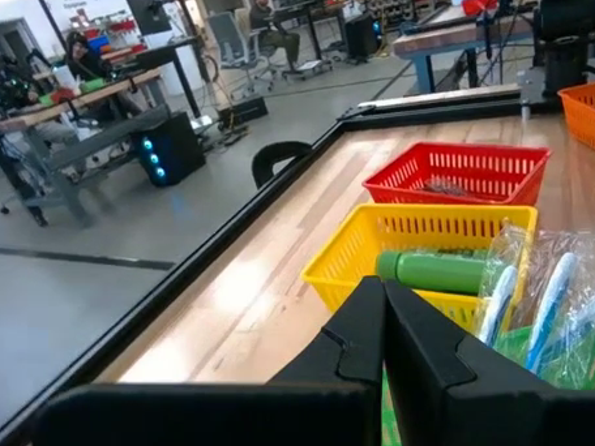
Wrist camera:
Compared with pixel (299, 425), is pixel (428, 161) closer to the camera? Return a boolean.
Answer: False
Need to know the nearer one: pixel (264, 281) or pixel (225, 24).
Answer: Pixel (264, 281).
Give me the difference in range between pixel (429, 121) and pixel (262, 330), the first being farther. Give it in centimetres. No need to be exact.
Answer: 41 cm.
